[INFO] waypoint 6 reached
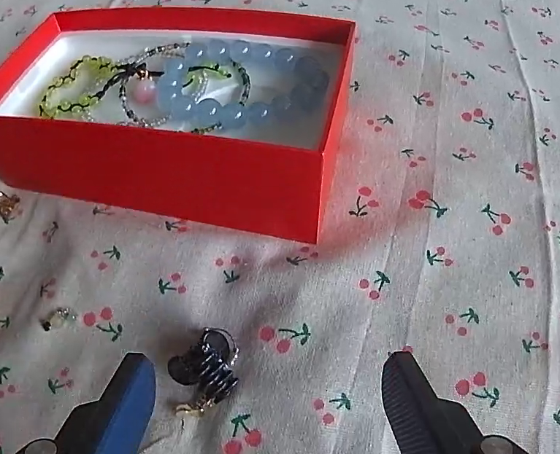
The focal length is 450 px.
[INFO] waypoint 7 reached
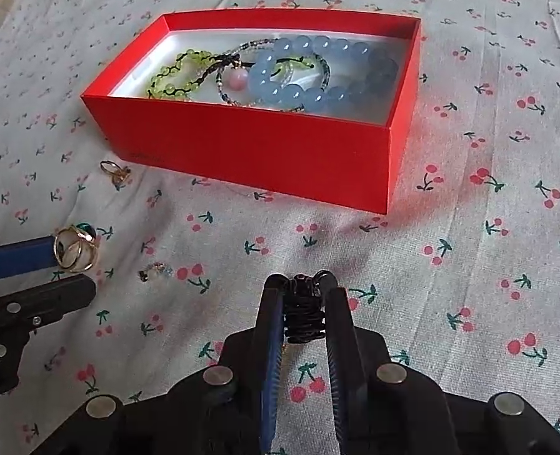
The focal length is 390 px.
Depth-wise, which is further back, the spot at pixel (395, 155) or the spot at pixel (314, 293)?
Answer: the spot at pixel (395, 155)
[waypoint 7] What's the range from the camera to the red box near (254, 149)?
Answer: approximately 17.8 cm
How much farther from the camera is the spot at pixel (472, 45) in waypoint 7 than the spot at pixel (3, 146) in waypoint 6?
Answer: 3.1 cm
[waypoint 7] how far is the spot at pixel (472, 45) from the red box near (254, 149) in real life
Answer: approximately 17.7 cm
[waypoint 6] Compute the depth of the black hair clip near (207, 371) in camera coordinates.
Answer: approximately 16.1 cm
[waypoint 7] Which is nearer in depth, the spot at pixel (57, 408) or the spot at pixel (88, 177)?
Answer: the spot at pixel (57, 408)
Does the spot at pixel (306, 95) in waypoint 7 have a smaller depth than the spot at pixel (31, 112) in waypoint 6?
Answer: yep
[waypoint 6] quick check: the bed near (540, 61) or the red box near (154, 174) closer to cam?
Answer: the red box
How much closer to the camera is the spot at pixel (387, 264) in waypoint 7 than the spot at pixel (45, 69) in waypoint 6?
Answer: 5.9 cm
